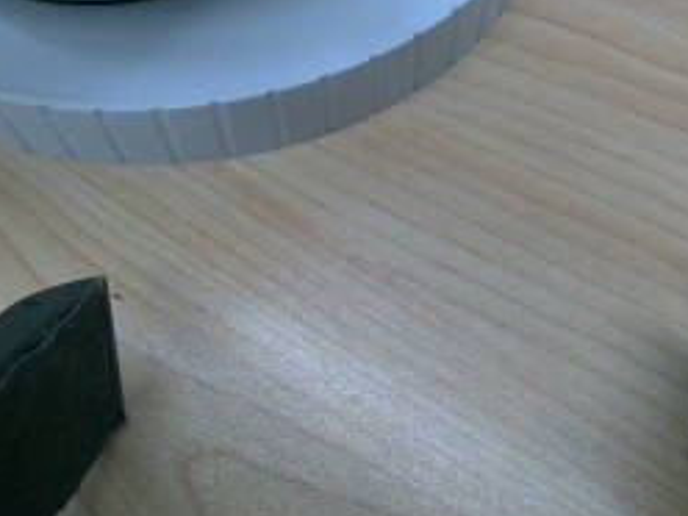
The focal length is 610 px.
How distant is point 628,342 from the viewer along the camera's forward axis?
9.9 centimetres

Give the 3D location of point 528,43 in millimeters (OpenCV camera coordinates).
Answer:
(40, -47, 131)

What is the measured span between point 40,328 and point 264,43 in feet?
0.232

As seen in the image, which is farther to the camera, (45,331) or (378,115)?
(378,115)

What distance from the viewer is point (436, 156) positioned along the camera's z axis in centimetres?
11.7

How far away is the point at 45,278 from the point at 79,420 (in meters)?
0.043

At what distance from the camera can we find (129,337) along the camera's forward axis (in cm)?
10.2

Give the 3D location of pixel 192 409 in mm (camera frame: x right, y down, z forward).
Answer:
(-24, 24, 96)

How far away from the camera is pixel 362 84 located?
4.50 inches

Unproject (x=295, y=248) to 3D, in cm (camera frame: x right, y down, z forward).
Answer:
(-0.9, -0.2, 10.9)

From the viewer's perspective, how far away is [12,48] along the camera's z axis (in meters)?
0.118

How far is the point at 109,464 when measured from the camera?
0.304ft

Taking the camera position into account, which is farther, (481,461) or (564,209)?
(564,209)

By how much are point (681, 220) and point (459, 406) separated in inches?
2.17

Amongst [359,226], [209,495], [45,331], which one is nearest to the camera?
[45,331]

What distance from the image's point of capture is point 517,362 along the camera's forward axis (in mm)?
98

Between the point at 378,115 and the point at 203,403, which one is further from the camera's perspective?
the point at 378,115

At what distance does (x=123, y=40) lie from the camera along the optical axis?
0.118 metres

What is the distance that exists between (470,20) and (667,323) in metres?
0.070

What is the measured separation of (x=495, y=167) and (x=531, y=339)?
3.5 cm

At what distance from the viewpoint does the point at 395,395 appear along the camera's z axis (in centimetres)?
9.6

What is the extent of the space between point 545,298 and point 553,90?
0.048 metres

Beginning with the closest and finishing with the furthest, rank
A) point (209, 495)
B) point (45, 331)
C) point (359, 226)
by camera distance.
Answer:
point (45, 331)
point (209, 495)
point (359, 226)
